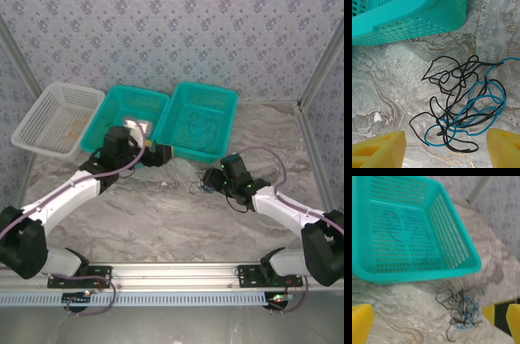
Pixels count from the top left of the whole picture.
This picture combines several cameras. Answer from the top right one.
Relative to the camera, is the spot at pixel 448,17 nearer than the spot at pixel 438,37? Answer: yes
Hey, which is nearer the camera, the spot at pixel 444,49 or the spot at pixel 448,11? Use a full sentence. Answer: The nearer to the camera, of the spot at pixel 444,49 and the spot at pixel 448,11, is the spot at pixel 448,11.
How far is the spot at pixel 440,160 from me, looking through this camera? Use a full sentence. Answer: By my estimate, the spot at pixel 440,160 is 0.176 meters from the camera.
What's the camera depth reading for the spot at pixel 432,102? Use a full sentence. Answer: In camera coordinates, the spot at pixel 432,102 has a depth of 0.189 meters.
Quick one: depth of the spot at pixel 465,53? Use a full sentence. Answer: By my estimate, the spot at pixel 465,53 is 0.168 meters from the camera.
